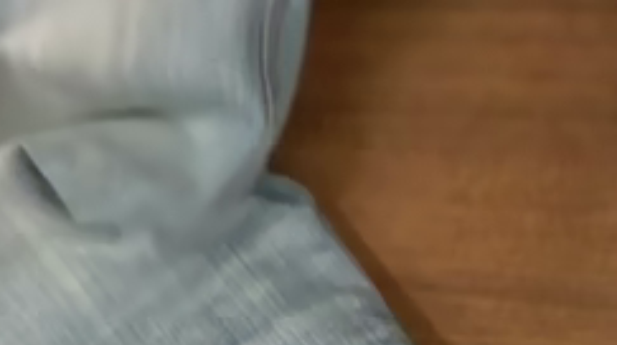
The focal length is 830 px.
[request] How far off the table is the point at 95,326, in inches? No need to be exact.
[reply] 0 in
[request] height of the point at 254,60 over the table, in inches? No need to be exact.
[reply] 1 in
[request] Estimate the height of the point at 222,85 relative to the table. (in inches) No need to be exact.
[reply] 1 in
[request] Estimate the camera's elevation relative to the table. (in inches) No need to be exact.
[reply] 11 in
